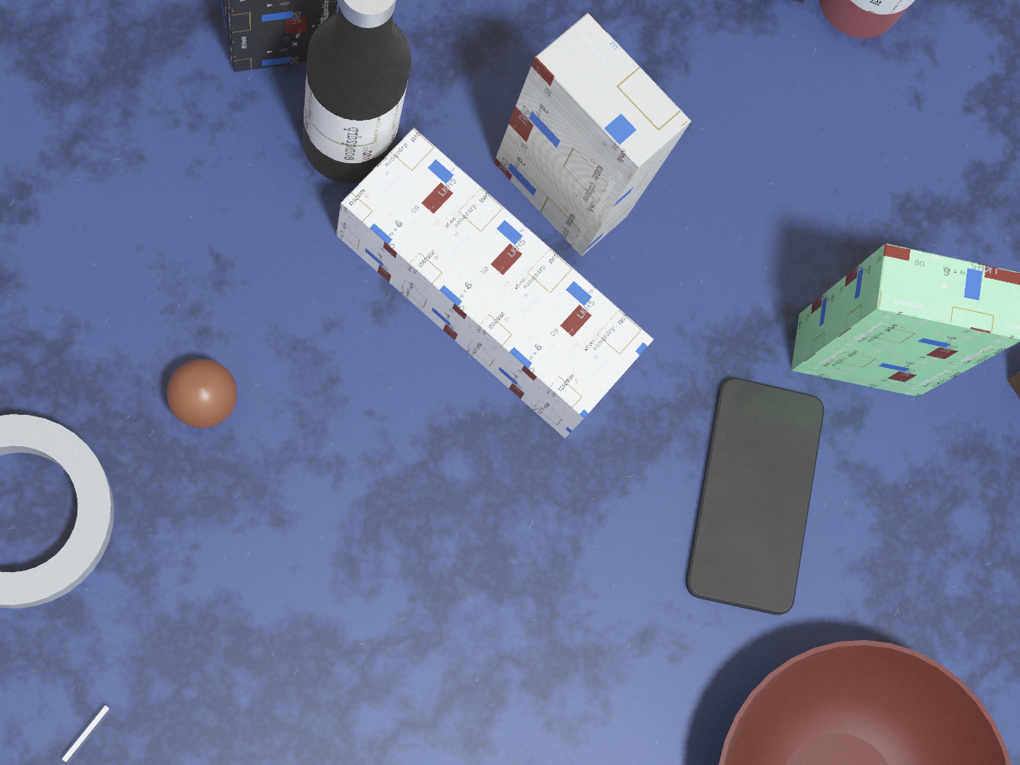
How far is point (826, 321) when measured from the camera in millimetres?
1070

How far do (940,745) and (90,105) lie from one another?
0.68 meters

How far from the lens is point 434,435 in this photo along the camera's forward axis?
108.9cm

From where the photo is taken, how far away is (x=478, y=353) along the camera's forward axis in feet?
3.56

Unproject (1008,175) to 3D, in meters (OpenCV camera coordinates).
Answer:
(0.345, -0.143, 1.183)

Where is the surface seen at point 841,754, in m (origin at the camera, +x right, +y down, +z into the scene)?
(0.209, 0.234, 1.078)

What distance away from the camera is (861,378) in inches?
44.08

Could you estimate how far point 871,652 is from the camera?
104.8 centimetres

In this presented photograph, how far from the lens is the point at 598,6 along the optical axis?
1167 mm

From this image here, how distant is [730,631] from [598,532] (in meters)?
0.10

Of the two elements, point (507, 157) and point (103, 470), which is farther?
point (507, 157)

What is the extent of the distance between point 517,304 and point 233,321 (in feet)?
0.61

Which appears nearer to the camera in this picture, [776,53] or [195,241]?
[195,241]

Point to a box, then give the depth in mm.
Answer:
[587,133], 976 mm

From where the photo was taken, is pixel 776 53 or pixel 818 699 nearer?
pixel 818 699

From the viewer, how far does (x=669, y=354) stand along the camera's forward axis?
1122 mm

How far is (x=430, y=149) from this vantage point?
105.4 cm

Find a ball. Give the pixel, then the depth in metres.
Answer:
(201, 393), 1.031 metres

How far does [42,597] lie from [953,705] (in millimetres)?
557
